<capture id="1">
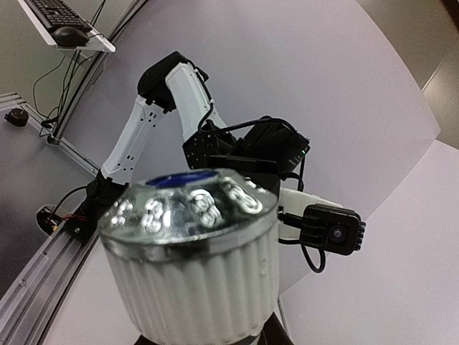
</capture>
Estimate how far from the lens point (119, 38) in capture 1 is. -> 59.1 centimeters
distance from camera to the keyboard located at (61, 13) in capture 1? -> 49.7 centimeters
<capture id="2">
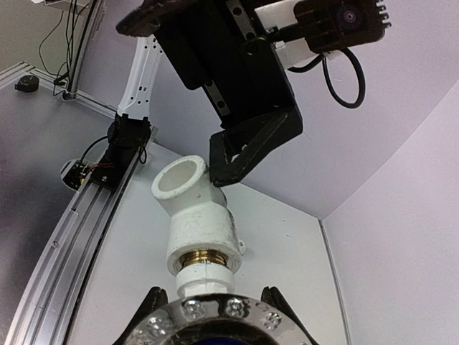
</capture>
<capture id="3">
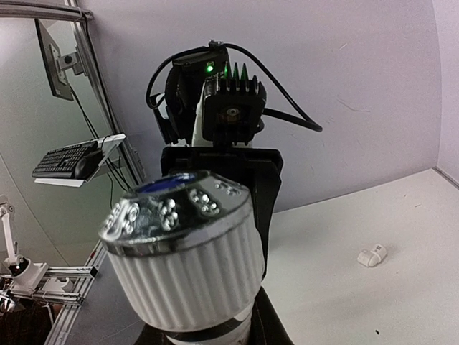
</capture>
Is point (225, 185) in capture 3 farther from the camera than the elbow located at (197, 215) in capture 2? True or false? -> false
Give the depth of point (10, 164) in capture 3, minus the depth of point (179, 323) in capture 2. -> 108.1 centimeters
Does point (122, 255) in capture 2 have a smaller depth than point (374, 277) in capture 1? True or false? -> true
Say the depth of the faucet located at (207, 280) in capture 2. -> 9.6 centimeters
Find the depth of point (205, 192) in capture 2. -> 12.5 centimeters
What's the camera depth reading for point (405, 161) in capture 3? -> 70.5 centimeters
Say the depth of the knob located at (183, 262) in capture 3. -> 5.1 centimeters
